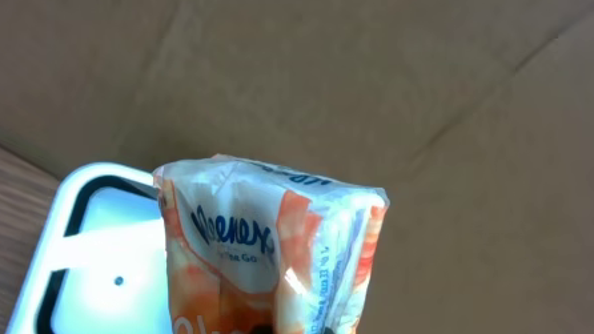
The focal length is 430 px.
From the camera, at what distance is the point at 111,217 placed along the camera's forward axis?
0.208 m

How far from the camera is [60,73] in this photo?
25.6cm

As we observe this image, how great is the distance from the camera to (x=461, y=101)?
0.222 metres

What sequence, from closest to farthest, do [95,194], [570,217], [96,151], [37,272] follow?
[37,272]
[95,194]
[570,217]
[96,151]

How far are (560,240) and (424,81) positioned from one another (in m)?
0.138

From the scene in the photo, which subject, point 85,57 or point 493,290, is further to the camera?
point 493,290

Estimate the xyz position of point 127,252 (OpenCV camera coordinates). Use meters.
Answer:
(-0.082, 0.041, 0.206)

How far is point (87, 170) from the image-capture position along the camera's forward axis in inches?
8.15

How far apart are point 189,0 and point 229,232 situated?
6.41 inches

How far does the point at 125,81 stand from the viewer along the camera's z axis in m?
0.251

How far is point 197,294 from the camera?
3.90 inches

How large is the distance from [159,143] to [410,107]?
0.504 feet

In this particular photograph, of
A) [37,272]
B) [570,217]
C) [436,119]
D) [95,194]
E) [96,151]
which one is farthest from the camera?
[96,151]

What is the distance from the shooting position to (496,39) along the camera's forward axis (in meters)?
0.201

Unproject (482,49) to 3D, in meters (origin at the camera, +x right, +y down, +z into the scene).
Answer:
(0.087, -0.055, 0.205)

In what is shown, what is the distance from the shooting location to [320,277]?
0.082 m

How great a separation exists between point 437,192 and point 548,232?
0.241ft

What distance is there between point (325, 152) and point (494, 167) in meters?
0.095

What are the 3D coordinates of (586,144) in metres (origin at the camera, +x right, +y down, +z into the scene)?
(0.150, -0.012, 0.223)

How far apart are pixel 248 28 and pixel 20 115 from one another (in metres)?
0.171

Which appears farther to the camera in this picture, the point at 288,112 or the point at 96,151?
the point at 96,151

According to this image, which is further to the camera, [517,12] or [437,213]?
[437,213]

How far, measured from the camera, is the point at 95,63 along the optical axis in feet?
0.812
